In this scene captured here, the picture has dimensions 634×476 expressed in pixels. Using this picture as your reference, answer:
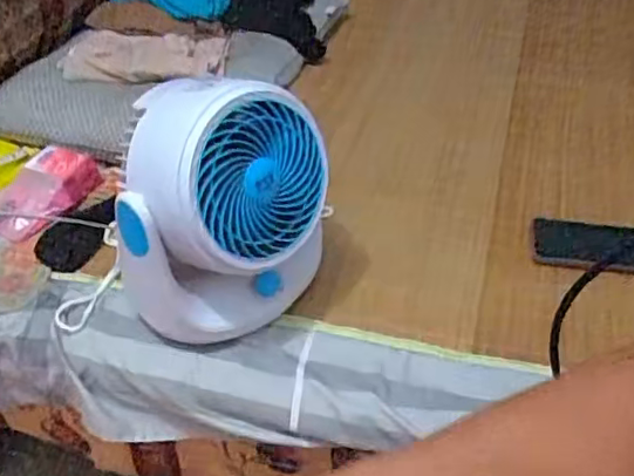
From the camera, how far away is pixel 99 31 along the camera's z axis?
1145 mm

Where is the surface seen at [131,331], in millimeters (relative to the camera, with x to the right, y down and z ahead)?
(-212, 107, 791)

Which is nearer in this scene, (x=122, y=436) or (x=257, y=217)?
(x=257, y=217)

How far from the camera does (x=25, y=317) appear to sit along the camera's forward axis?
0.789m

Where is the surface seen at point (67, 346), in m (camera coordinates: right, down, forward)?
(-0.278, 0.121, 0.766)

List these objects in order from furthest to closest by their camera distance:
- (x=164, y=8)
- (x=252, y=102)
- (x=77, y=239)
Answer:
(x=164, y=8)
(x=77, y=239)
(x=252, y=102)

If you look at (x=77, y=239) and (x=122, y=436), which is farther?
(x=77, y=239)

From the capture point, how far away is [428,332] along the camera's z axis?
0.785 metres

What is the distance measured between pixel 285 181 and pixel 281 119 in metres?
0.062

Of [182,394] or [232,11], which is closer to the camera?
[182,394]

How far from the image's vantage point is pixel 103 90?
1.072m

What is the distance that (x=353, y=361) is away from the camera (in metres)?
0.752

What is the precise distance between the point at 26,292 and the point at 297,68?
622mm

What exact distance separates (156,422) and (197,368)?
0.079 m

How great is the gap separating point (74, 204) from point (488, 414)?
0.706m

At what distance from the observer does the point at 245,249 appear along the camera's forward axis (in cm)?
68.5

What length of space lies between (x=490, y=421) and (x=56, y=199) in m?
0.721

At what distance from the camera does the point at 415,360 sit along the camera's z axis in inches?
29.83

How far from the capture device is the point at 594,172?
1255 millimetres

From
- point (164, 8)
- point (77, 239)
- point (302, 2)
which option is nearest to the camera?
point (77, 239)

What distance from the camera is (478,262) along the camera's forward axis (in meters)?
0.869

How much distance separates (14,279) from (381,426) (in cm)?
47.4

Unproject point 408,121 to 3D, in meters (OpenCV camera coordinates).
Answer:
(0.182, -0.232, 1.381)
